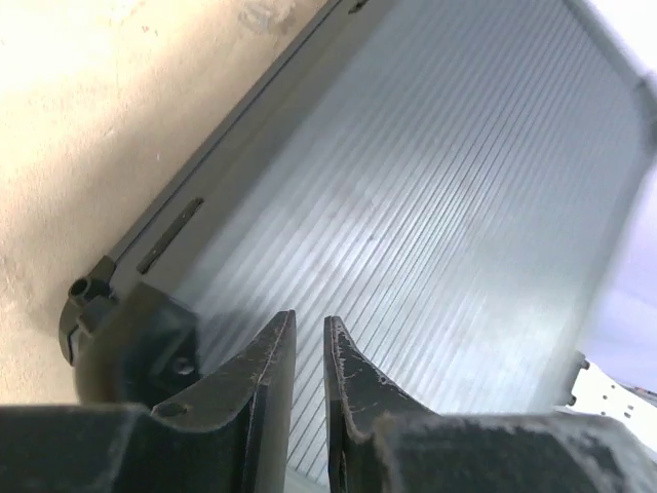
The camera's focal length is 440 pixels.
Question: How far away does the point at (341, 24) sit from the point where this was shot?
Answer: 8.7 inches.

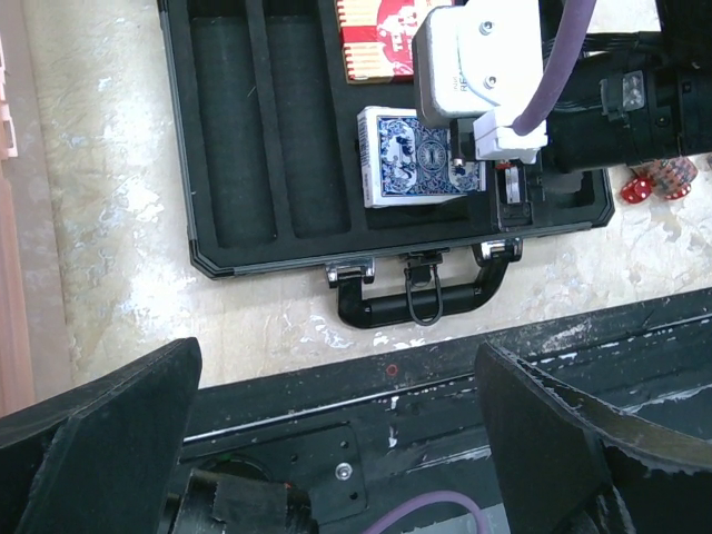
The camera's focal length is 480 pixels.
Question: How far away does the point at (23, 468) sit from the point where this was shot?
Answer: 2.7 inches.

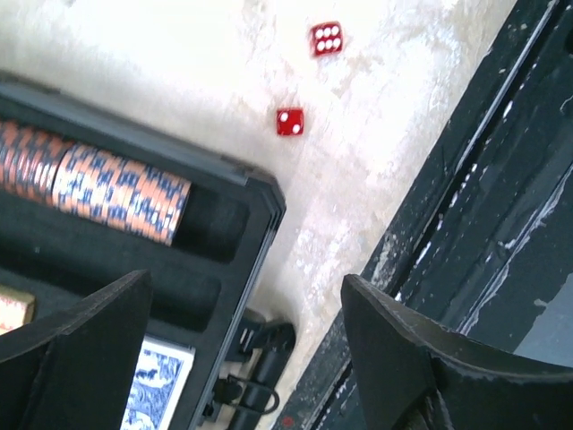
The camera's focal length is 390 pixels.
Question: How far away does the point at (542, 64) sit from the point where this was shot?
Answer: 10.3 inches.

